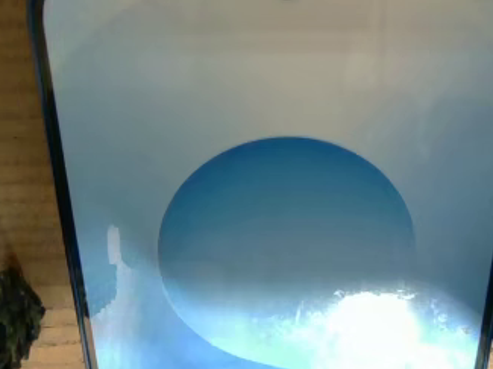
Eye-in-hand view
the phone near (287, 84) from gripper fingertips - 46 mm
